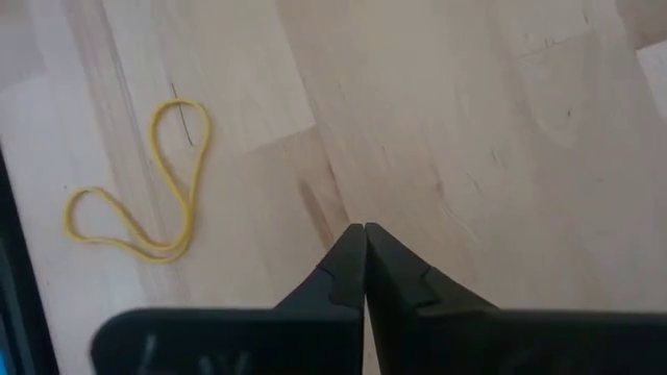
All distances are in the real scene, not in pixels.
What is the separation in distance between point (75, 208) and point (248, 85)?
12.2cm

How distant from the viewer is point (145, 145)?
0.597 feet

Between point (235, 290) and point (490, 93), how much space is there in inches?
6.07

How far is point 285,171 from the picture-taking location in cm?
16.8

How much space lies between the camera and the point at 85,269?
0.614 ft

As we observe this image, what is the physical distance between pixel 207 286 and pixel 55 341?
0.10 meters

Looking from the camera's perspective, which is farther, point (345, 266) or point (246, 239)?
point (246, 239)

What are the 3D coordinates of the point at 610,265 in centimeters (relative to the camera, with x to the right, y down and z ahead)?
(11.7, 3.3, 14.2)

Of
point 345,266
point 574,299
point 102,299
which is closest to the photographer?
point 345,266

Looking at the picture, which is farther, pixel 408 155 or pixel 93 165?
pixel 93 165

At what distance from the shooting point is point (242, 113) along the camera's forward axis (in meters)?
0.17

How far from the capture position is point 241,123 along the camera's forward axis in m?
0.17

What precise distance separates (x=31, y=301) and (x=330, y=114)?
7.97 inches

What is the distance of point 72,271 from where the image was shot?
7.43 inches

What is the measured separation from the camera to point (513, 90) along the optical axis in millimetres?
150

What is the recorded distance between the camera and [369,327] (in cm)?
15.7

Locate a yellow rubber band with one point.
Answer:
(189, 217)

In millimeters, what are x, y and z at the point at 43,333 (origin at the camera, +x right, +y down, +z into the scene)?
(-166, 84, 192)
